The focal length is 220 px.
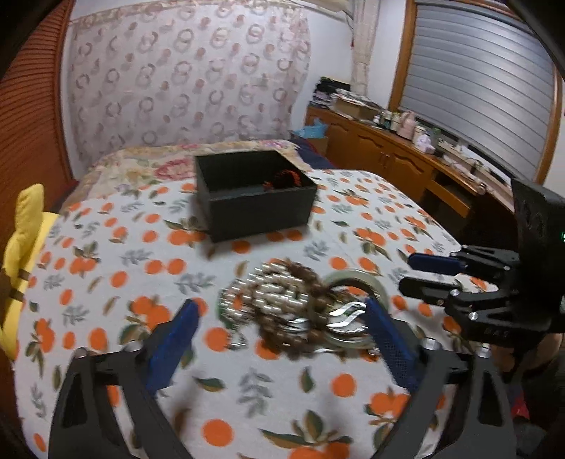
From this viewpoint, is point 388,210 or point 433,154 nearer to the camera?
point 388,210

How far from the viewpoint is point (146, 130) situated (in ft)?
4.878

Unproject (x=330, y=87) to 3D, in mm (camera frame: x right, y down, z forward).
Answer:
(472, -1507, 1722)

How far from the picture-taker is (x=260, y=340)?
16.1 cm

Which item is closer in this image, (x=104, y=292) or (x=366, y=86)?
(x=104, y=292)

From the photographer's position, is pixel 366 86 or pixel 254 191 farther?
pixel 366 86

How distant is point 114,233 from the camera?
0.215 metres

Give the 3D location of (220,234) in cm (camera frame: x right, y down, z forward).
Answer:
(-6.6, -0.6, 22.8)

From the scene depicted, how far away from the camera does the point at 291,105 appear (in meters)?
1.915

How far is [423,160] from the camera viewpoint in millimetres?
1110

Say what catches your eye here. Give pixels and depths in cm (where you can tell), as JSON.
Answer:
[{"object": "wooden cabinet", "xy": [406, 155], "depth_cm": 122.4}, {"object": "yellow cushion", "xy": [24, 247]}, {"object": "open black box", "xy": [254, 205], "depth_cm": 22.1}]

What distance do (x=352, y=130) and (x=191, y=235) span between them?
1.771 m

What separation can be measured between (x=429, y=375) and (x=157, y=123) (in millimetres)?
2156

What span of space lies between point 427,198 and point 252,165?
4.533ft

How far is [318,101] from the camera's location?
1.910m

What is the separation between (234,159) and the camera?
0.301 metres

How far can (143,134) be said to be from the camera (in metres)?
1.496

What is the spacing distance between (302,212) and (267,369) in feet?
0.592
